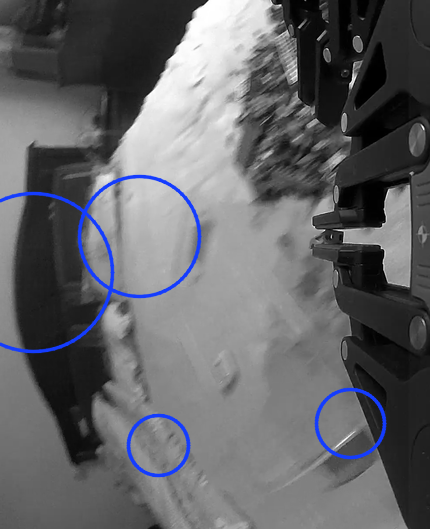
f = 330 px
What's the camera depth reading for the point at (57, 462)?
1.813 metres.
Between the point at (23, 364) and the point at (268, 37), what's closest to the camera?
The point at (268, 37) is nearer the lens.
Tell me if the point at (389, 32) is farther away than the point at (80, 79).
no
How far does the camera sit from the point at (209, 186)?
It's roughly 0.633 metres from the lens.
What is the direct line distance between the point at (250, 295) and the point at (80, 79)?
Straight line: 2.026 metres.
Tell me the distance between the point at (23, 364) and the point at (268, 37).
About 2.130 metres apart.
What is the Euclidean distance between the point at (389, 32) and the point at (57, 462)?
Estimated: 2.570 metres.
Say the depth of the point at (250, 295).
About 0.532 metres from the camera.
